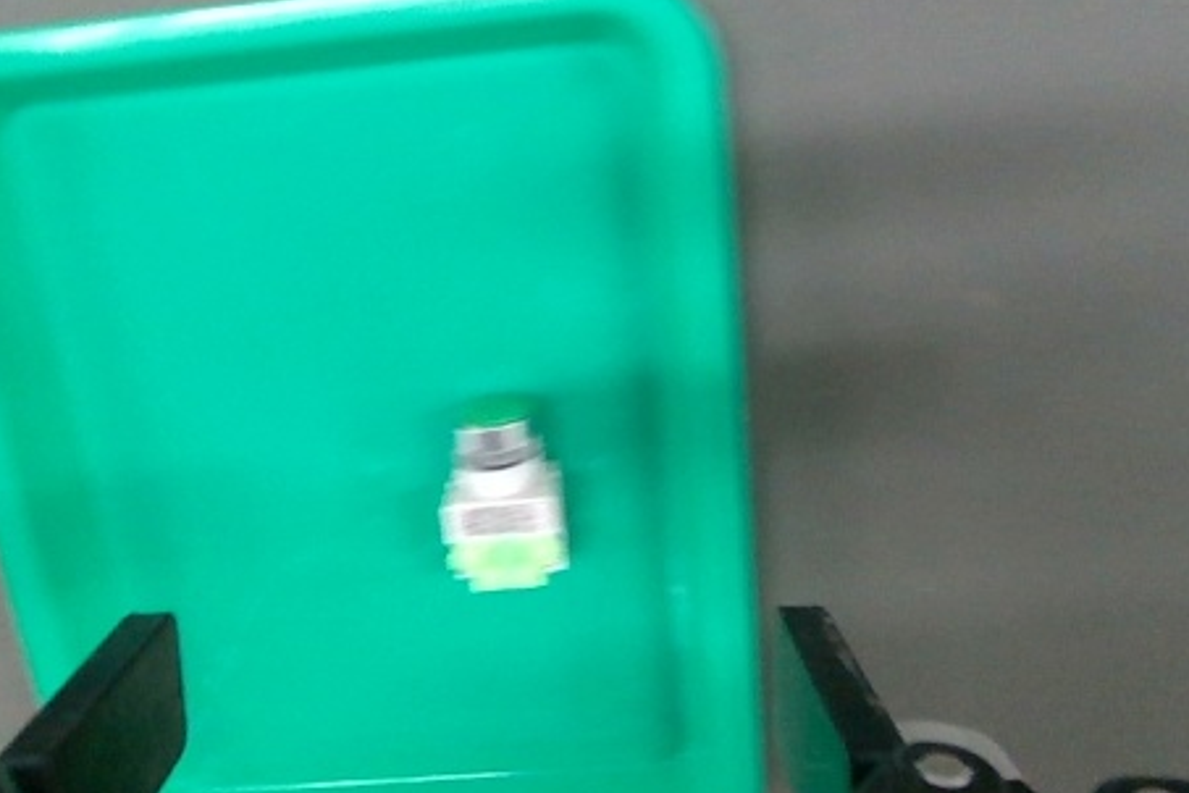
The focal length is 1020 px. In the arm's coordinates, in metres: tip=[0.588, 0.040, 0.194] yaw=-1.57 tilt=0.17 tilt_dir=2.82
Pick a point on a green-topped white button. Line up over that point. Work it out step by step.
Green-topped white button: at (500, 513)
Where the gripper would land: (546, 332)
Error right in the image ≈ -0.016 m
Error up in the image ≈ -0.057 m
Image right, in the arm's axes = (cos(yaw), sin(yaw)) = (cos(-1.57), sin(-1.57)) = (0.001, -1.000)
Image up, in the arm's axes = (-sin(yaw), cos(yaw)) = (1.000, 0.001)
Move = error right · image right + error up · image up = -0.016 · (0.001, -1.000) + (-0.057) · (1.000, 0.001) = (-0.057, 0.016) m
Target = tip + move = (0.588, 0.040) + (-0.057, 0.016) = (0.531, 0.056) m
Distance to move = √((-0.057)² + 0.016²) = 0.059 m
Already lined up (within 0.02 m)? 0.059 ≥ 0.02, so no
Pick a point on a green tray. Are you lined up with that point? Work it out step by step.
Green tray: at (224, 308)
Where the gripper would land: (546, 332)
Error right in the image ≈ -0.113 m
Error up in the image ≈ 0.009 m
Image right, in the arm's axes = (cos(yaw), sin(yaw)) = (cos(-1.57), sin(-1.57)) = (0.001, -1.000)
Image up, in the arm's axes = (-sin(yaw), cos(yaw)) = (1.000, 0.001)
Move = error right · image right + error up · image up = -0.113 · (0.001, -1.000) + 0.009 · (1.000, 0.001) = (0.009, 0.113) m
Target = tip + move = (0.588, 0.040) + (0.009, 0.113) = (0.597, 0.153) m
Distance to move = √(0.009² + 0.113²) = 0.113 m
Lined up (within 0.02 m)? 0.113 ≥ 0.02, so no
